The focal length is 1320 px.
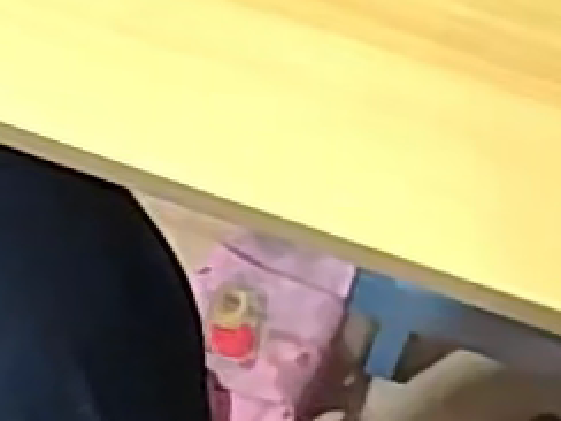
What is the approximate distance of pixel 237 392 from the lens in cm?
75.0

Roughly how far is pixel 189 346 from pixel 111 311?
59 millimetres

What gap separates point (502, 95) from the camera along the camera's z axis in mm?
303

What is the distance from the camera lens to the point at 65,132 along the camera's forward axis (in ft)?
0.97

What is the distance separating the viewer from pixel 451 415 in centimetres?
78.1

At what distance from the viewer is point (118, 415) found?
1.169 ft

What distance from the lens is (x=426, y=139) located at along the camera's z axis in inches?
11.75

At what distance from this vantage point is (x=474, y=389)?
77.8cm

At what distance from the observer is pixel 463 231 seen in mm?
292

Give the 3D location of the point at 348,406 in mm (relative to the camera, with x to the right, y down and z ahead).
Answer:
(39, 113, 772)

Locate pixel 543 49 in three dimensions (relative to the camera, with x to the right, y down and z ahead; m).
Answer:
(0.061, -0.037, 0.306)

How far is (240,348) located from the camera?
76.1 cm

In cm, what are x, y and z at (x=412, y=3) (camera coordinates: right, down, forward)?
(3.1, -4.8, 30.8)
